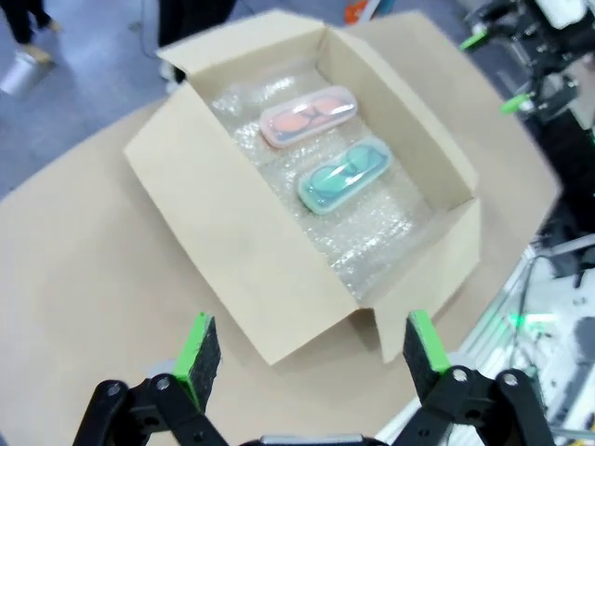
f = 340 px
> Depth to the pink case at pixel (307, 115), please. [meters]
0.490
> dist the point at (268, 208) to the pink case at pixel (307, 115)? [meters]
0.200
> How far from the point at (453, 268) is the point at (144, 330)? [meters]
0.420
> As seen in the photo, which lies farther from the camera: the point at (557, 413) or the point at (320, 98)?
point at (557, 413)
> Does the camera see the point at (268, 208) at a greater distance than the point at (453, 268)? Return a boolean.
false
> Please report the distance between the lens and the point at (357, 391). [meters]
0.423
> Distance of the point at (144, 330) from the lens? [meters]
0.374
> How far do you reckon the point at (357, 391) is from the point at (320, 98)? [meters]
0.440
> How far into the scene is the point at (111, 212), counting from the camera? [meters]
0.403
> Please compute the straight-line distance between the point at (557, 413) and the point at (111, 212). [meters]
1.185
